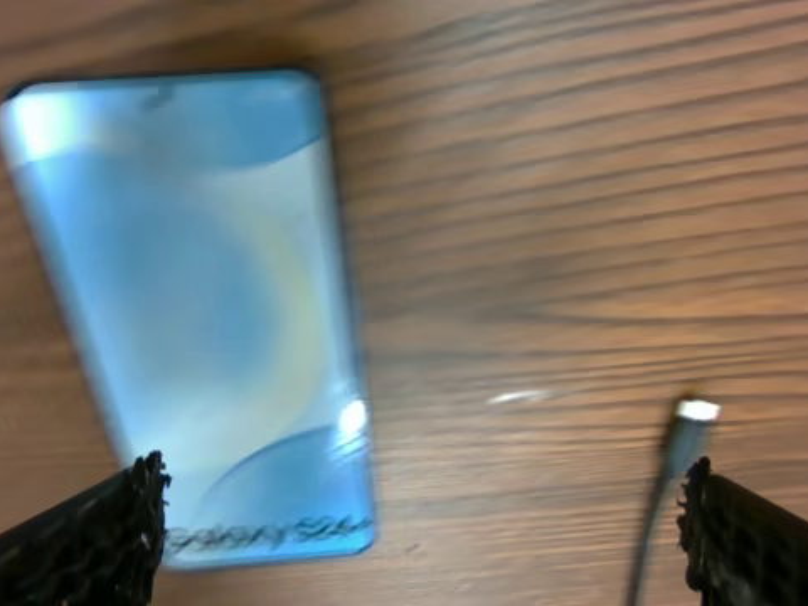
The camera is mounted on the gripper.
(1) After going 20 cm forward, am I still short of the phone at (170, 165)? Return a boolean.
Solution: false
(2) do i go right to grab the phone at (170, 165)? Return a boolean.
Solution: false
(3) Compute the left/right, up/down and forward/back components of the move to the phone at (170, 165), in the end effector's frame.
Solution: left by 6.2 cm, up by 4.4 cm, forward by 6.4 cm
